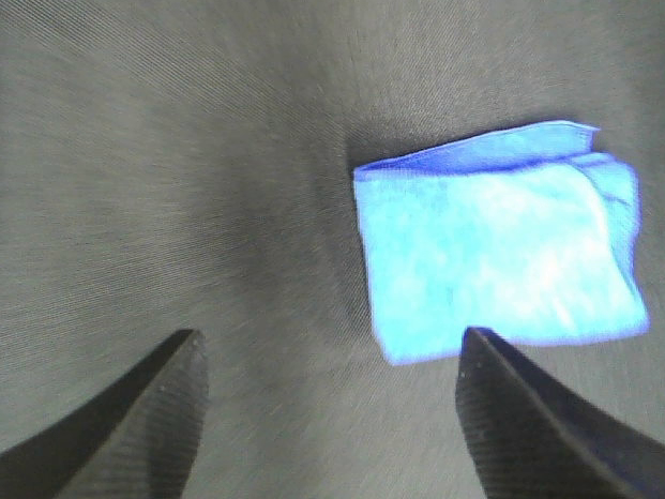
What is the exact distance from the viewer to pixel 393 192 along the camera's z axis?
12.15 inches

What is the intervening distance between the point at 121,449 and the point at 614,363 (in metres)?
0.38

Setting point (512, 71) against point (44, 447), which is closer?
point (44, 447)

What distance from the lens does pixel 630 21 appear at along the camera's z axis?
356mm

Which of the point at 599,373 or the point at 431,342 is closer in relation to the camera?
the point at 431,342

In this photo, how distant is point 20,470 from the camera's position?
67mm

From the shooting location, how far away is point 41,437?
0.08m

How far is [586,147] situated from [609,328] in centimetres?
11.9

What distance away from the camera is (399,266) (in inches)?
12.07

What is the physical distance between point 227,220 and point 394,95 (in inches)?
5.24

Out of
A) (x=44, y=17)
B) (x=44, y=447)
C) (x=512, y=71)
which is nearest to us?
(x=44, y=447)

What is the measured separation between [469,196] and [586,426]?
0.24 m

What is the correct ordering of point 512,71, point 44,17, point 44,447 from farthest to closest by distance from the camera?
point 512,71 → point 44,17 → point 44,447

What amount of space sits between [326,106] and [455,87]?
0.284 feet

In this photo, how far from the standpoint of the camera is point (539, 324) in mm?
314

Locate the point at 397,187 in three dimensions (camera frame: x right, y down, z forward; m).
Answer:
(0.038, -0.036, 0.309)

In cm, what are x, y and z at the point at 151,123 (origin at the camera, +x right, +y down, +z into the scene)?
(-10.9, -7.6, 31.7)

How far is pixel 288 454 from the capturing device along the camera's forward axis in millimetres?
350

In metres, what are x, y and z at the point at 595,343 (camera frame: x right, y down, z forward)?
(0.183, 0.065, 0.375)

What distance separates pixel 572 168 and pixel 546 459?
285mm

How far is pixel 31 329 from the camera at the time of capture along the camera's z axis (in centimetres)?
31.9

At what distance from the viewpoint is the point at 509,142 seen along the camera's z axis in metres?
0.35
